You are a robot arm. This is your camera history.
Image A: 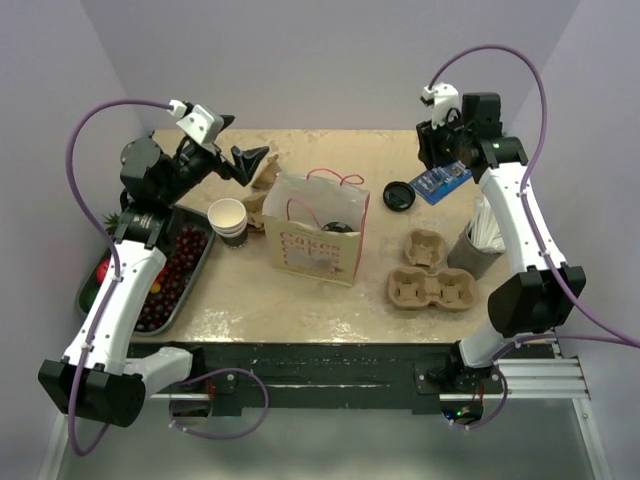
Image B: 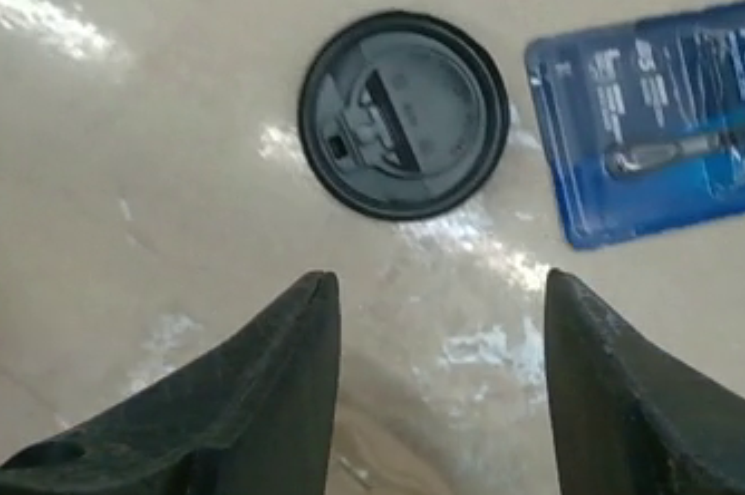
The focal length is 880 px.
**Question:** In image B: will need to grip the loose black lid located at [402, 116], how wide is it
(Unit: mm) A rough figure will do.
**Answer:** 93

